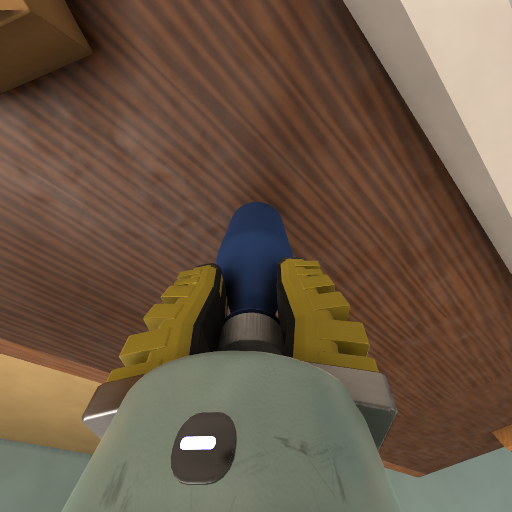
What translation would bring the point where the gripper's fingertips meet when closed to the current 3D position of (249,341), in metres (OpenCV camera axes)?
(0.000, 0.016, -0.031)

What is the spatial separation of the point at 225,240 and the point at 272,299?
66 mm

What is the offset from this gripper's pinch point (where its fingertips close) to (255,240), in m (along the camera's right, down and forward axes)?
(0.003, -0.033, 0.025)

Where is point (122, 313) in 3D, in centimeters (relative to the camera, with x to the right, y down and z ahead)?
(-25.7, 11.1, 36.6)

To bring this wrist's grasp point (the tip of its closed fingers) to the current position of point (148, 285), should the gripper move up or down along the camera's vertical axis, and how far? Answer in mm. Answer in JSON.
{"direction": "down", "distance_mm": 31}

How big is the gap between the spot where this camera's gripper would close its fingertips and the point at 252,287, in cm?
0.3

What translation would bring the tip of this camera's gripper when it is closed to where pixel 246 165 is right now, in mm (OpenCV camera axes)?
(-10, -146, 145)

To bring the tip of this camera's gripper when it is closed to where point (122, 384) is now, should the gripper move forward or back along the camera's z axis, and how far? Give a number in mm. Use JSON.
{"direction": "back", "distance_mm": 62}

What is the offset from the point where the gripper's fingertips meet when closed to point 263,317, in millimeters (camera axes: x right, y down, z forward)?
(7, 9, -19)

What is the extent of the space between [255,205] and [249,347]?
0.160 metres

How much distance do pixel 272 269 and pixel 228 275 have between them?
31mm

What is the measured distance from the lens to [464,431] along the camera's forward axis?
75.5cm

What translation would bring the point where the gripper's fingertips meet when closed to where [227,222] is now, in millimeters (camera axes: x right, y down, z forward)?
(-41, -74, 180)

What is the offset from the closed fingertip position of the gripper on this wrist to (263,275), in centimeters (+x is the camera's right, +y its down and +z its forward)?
(0.8, -0.9, 0.7)

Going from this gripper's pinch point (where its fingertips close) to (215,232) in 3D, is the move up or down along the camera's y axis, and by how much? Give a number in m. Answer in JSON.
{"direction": "up", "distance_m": 0.059}

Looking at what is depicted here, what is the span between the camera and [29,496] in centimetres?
191.3

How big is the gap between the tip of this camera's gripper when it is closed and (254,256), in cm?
2.7

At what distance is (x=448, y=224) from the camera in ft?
1.061

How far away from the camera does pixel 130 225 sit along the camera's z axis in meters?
0.289

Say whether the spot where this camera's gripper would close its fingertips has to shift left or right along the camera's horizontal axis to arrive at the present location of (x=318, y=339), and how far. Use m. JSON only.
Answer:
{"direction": "right", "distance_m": 0.024}
